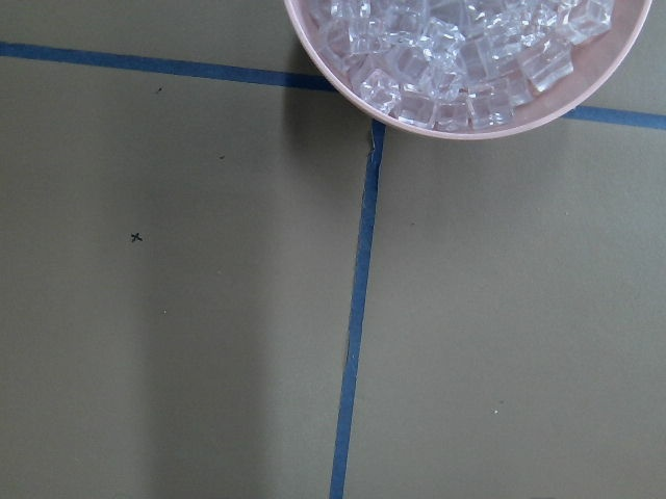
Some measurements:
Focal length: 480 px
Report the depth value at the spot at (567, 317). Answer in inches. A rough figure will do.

That's 14 in.

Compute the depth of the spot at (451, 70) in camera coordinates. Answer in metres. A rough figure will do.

The spot at (451, 70) sits about 0.29 m away.

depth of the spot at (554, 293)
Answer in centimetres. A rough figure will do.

I'd estimate 36 cm.

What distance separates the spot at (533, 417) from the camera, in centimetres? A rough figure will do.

37 cm, roughly.

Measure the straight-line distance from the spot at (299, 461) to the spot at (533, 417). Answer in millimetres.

The distance is about 181 mm.

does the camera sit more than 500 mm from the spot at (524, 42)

nope

